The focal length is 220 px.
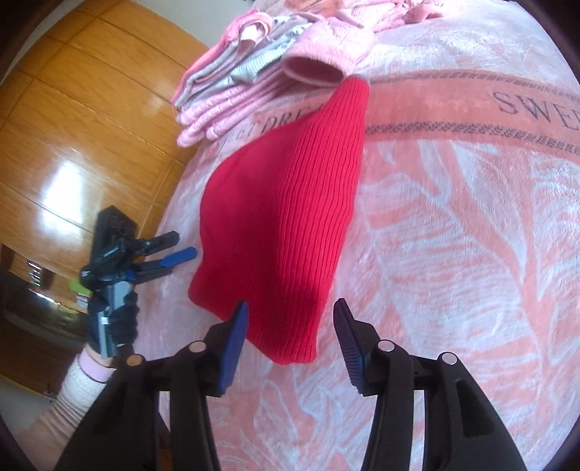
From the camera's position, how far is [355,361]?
3.11 inches

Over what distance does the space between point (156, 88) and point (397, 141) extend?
6.402 ft

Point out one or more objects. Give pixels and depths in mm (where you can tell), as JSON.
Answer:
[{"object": "blanket", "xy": [453, 217], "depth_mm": 129}, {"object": "wooden wardrobe", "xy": [73, 120]}]

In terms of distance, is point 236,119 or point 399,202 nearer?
point 399,202

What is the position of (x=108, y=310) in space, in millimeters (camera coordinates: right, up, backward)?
(-256, -90, -227)

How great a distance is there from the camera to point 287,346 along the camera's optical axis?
6.07 inches

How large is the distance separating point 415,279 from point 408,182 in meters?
0.08

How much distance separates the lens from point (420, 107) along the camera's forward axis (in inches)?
6.87

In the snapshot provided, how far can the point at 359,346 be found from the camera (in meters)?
0.08

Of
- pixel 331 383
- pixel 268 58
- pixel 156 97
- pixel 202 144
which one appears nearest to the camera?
pixel 331 383

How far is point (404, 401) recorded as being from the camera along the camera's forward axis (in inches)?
1.92

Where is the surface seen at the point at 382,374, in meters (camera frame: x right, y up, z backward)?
(0.034, -0.047, -0.067)

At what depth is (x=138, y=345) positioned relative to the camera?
45.4 centimetres

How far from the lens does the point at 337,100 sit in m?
0.18

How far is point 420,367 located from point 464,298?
0.252ft

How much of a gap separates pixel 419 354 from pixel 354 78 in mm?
259

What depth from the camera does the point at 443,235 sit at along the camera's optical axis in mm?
132

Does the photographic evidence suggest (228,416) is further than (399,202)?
Yes
